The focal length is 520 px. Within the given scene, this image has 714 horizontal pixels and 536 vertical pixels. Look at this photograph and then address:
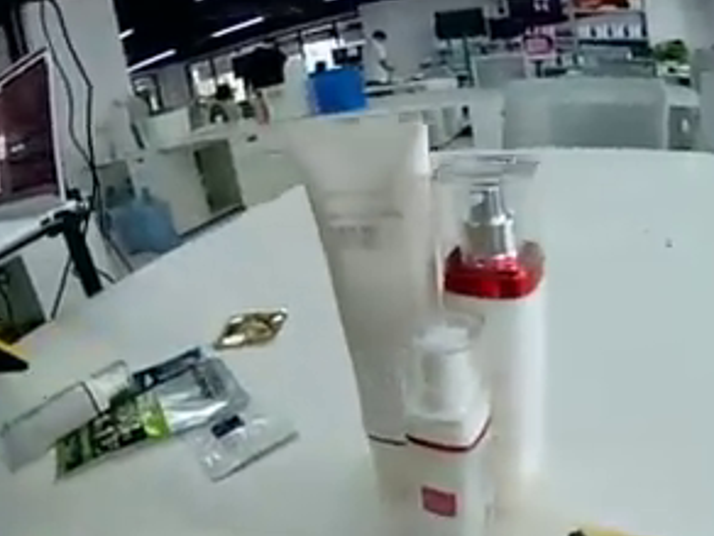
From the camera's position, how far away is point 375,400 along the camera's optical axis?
243 mm

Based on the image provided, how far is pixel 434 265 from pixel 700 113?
1.97 meters

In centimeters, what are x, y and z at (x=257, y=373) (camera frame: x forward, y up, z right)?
(40.1, -8.4, -7.9)

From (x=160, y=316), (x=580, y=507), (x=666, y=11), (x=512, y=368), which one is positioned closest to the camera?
(x=512, y=368)

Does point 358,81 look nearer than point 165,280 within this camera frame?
No

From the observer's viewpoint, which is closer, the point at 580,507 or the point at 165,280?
the point at 580,507

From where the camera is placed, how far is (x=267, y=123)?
3.06m

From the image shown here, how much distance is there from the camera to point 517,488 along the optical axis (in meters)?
0.23

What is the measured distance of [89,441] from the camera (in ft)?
1.10

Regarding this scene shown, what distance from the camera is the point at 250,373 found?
0.40 m

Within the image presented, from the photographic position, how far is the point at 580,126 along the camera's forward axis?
45.04 inches

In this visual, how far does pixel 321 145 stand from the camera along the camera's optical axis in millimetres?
213

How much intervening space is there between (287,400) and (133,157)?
3792 mm

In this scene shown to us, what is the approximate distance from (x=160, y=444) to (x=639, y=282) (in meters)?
0.43

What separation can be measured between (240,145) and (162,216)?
886 millimetres

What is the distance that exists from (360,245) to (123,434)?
0.25m

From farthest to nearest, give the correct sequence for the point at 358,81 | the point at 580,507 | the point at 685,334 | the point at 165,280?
the point at 358,81, the point at 165,280, the point at 685,334, the point at 580,507

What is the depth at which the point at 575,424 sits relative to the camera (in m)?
0.28

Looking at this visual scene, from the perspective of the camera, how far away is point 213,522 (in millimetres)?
253

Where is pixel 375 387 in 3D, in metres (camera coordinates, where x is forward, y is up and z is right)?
(0.240, -0.057, 0.009)

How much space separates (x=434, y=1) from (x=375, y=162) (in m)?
5.81

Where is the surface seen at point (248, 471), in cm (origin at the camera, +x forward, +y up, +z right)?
(29.0, -12.3, -6.5)
